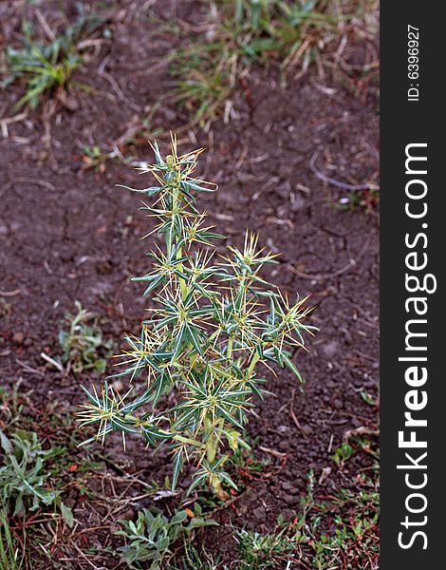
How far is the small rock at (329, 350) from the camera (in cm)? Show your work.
Edges: (330, 341), (330, 358)
True size ≈ 6.2 cm
Size in the image = 358 - 341 = 17 px
Focal length ≈ 820 px
Distance = focal length * true size / size in the image = 820 * 6.2 / 17 = 299.1 cm
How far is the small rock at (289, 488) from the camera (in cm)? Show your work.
Edges: (282, 481), (295, 494)
True size ≈ 6.0 cm
Size in the image = sqrt((295 - 282)^2 + (494 - 481)^2) = 18 px
Distance = focal length * true size / size in the image = 820 * 6.0 / 18 = 273.3 cm
